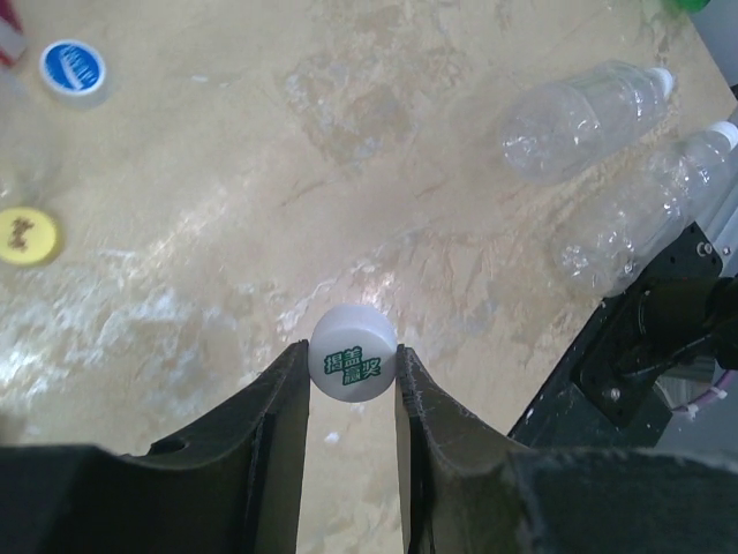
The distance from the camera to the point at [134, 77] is 254mm.
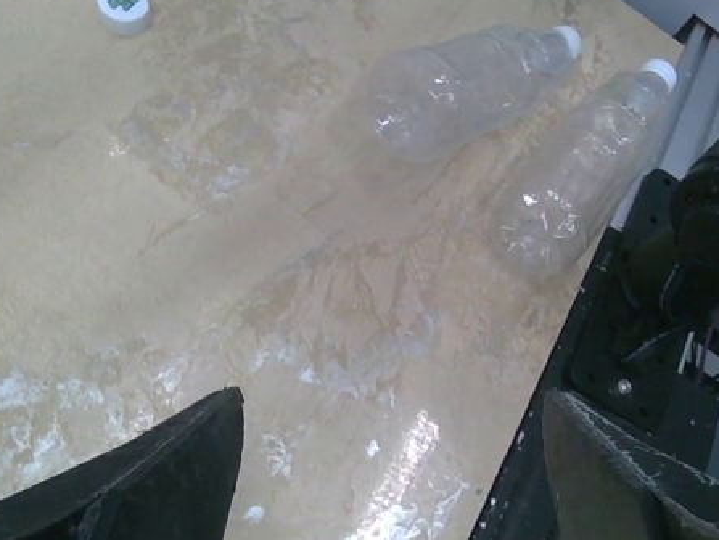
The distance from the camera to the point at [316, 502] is 324mm.
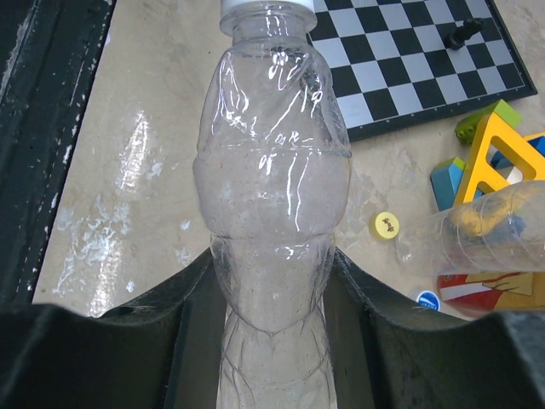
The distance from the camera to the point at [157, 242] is 301mm.
